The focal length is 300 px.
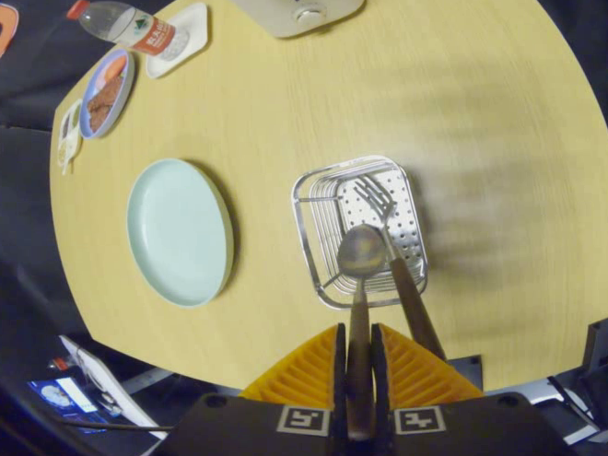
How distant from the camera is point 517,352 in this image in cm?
23.4

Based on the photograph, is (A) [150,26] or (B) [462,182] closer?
(B) [462,182]

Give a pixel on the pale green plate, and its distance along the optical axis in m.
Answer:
[178, 230], 0.385 m

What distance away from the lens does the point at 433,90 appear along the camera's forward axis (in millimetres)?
241

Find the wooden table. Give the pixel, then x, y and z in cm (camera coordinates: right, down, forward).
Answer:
(467, 92), at (15.4, -15.1, 22.7)

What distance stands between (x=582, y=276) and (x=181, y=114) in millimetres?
548

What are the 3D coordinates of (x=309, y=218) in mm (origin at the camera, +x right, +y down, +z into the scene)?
(6, -11, 309)

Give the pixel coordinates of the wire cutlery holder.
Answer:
(309, 217)

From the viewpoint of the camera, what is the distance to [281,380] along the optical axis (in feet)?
0.322

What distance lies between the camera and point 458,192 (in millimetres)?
246

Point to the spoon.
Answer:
(361, 251)

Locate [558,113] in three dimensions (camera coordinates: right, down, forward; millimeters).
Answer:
(246, -126, 189)

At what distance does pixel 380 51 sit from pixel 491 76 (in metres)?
0.124

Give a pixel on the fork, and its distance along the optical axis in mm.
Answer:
[379, 199], 271 mm

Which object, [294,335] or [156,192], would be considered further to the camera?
[156,192]

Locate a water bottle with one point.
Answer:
[127, 27]

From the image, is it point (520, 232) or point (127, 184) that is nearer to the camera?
point (520, 232)

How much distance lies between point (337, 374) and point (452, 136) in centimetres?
24.9

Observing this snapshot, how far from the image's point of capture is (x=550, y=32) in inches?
6.60

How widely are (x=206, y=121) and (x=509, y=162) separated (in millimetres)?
359

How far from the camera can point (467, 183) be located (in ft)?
0.790

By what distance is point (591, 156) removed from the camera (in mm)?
179

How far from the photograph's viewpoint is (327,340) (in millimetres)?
128
